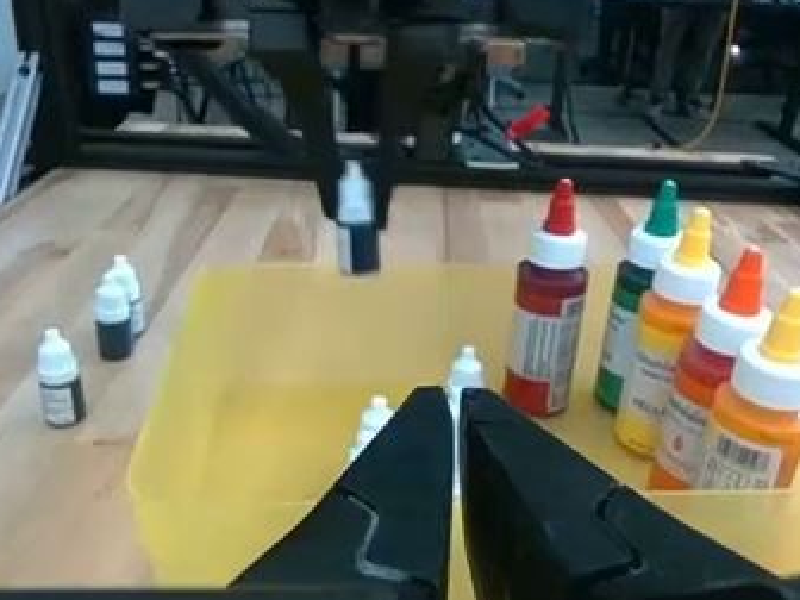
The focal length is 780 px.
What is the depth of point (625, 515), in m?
0.070
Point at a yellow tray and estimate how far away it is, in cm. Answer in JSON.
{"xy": [305, 339], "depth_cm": 40.9}
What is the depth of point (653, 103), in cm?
467.0
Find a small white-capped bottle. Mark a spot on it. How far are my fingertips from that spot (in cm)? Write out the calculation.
Where the fingertips would meet: at (467, 430), depth ≈ 10.9 cm
Small white-capped bottle: at (60, 394), depth ≈ 37.0 cm
Ahead = object depth − fingertip depth = 37.0 − 10.9 = 26.1 cm
Right of the fingertips ≈ -16.9 cm
Down from the fingertips ≈ 2.7 cm
Straight-line distance = √(ahead² + right² + down²) = √(26.1² + (-16.9)² + 2.7²) = 31.2 cm
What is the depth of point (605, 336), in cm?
40.4
